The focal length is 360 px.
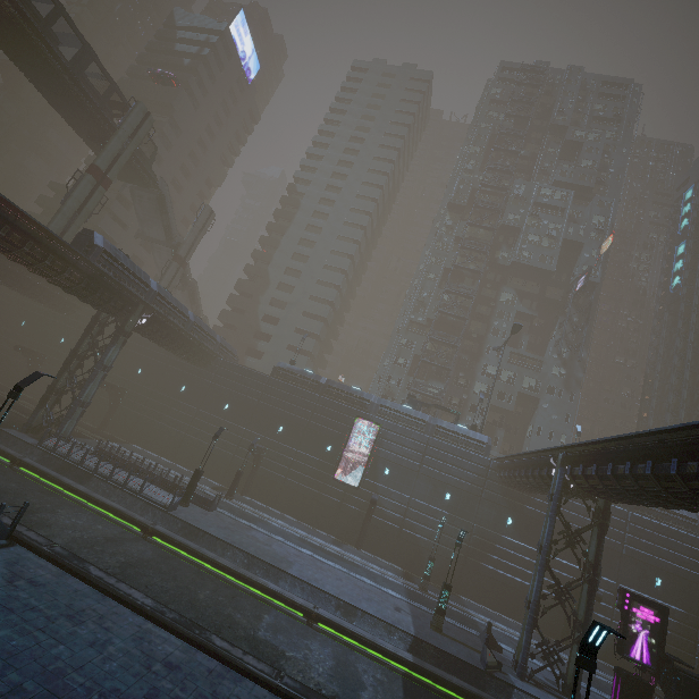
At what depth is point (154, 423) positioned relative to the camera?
3910 cm

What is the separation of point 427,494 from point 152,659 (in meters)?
28.3

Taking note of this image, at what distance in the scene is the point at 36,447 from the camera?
24114 millimetres

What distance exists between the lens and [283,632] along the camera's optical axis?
1617cm

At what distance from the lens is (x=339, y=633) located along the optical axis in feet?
57.9

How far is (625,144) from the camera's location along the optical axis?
62593 mm

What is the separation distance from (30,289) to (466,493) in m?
50.2

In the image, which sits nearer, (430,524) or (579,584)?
(579,584)

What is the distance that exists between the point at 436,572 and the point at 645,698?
15650mm

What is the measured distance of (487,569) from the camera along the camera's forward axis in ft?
105

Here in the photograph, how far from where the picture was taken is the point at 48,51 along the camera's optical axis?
28147 mm

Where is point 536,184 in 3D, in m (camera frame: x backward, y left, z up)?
(-57.62, -29.33, 25.95)

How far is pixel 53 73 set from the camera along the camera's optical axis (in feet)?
95.8

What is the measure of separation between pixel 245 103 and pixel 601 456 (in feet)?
265

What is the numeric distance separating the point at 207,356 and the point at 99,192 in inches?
717

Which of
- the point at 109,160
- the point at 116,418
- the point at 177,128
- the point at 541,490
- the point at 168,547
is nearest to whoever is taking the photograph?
the point at 168,547

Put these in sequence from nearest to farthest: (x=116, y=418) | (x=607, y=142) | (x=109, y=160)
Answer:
(x=109, y=160), (x=116, y=418), (x=607, y=142)

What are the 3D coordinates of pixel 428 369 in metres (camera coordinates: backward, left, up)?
(-52.22, -11.27, -2.87)

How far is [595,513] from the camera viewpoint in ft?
71.5

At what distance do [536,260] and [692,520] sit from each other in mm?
35384

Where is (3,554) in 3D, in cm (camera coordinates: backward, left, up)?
(-1163, 1124, -667)

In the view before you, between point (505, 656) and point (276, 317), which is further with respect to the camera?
point (276, 317)

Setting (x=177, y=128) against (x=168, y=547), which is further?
(x=177, y=128)
